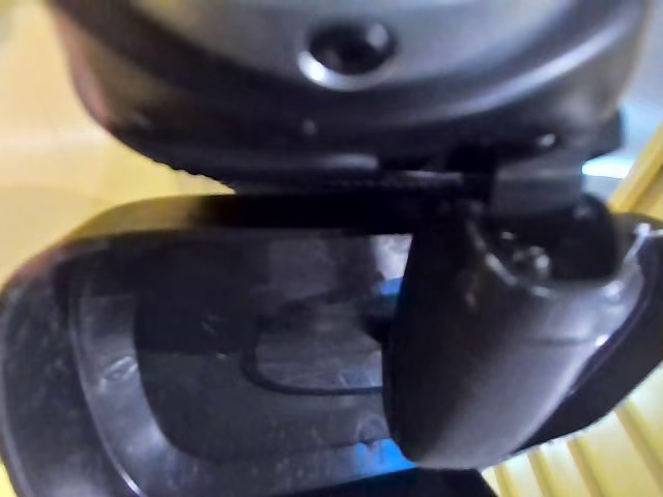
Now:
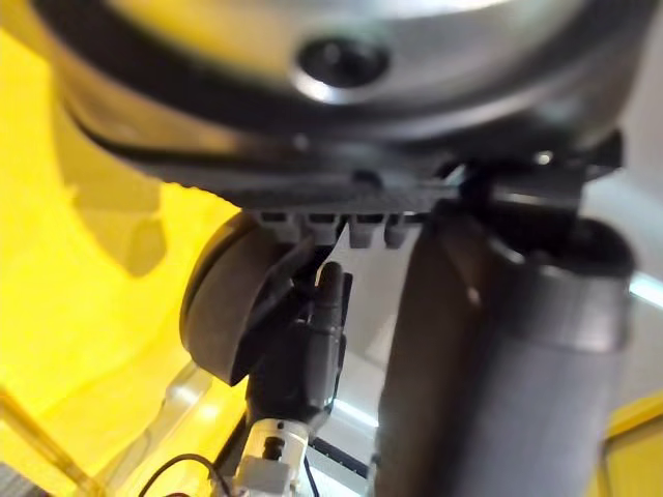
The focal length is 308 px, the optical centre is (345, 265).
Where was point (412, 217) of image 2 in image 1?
on the gripper
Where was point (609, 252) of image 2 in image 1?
on the gripper
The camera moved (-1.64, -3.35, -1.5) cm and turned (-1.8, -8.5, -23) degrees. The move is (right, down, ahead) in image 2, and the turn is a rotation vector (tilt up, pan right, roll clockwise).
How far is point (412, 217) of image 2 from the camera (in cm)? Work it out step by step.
In image 1: it moves with the camera, so can't triangulate
Estimated depth ≈ 9.7 cm
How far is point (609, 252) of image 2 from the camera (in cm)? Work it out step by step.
In image 1: it moves with the camera, so can't triangulate
Estimated depth ≈ 4.5 cm
